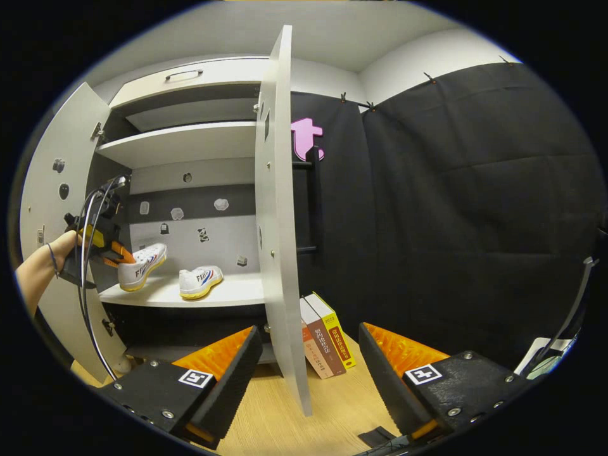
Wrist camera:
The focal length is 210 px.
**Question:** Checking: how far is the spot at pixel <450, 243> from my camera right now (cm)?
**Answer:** 70.9 cm

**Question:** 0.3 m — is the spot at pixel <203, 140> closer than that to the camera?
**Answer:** no

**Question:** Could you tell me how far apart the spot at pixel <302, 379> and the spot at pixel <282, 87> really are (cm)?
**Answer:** 38.8 cm

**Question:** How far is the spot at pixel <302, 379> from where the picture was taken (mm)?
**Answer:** 187 mm

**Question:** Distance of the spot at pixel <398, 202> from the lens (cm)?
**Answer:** 97.7 cm

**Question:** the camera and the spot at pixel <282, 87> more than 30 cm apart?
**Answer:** no

